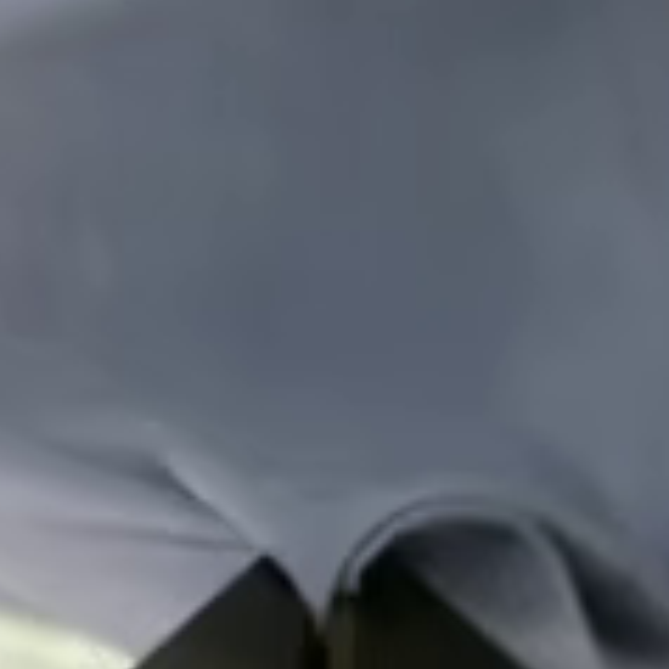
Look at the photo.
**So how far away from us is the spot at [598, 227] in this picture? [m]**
0.231 m.

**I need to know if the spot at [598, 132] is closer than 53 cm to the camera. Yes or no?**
Yes.

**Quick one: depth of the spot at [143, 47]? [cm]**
28.3 cm.

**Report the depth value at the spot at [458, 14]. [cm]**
23.3 cm.

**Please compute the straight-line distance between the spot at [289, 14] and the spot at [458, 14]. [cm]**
4.0 cm.

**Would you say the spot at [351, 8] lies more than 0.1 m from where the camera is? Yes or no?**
Yes.

